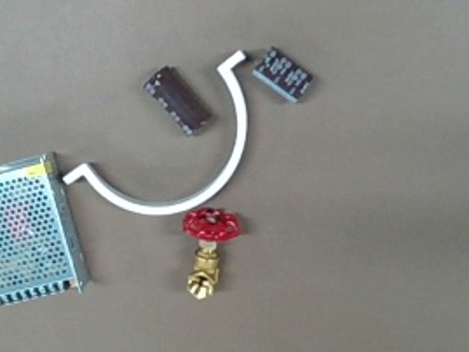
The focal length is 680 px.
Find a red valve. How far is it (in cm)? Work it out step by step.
Pixel: (210, 225)
Opposite edges: (183, 225), (239, 225)
Size in the image = 239 - 183 = 56 px
Actual size ≈ 4.9 cm
Distance from the camera = focal length × actual size / size in the image = 680 × 4.9 / 56 = 59.5 cm
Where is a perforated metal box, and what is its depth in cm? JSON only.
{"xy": [9, 211], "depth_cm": 60.7}
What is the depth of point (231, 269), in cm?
63.2
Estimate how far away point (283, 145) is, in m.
0.615
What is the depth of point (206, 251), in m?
0.609
